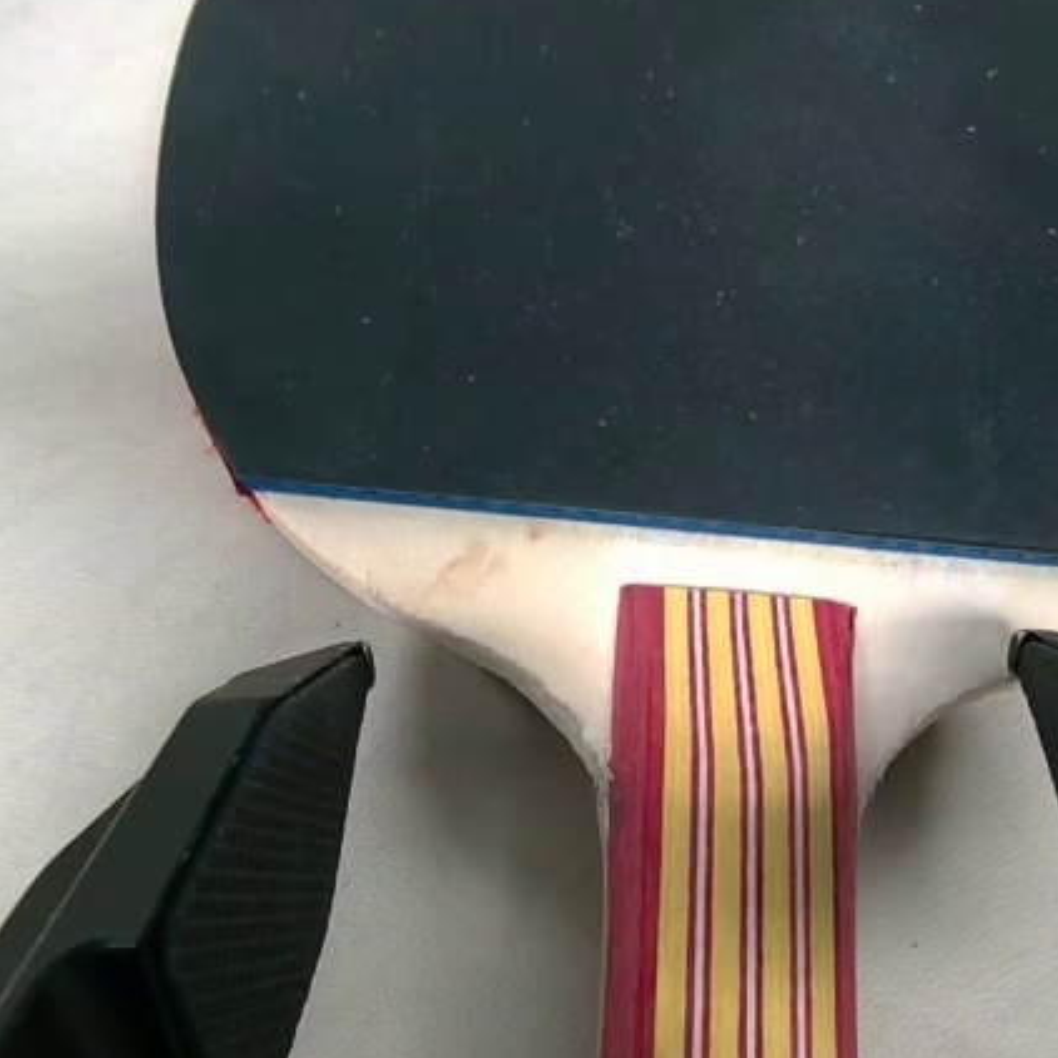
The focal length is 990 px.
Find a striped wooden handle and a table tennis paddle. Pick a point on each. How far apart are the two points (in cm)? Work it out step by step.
Striped wooden handle: pixel (733, 801), depth ≈ 9.3 cm
Table tennis paddle: pixel (733, 354), depth ≈ 11.5 cm
Offset across the image ≈ 4.7 cm
Depth offset = 11.5 − 9.3 = 2.2 cm
Straight-line distance = √(offset across the image² + depth offset²) = √(4.7² + 2.2²) = 5.2 cm
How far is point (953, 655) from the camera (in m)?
0.108
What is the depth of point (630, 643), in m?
0.102
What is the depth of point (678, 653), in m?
0.101
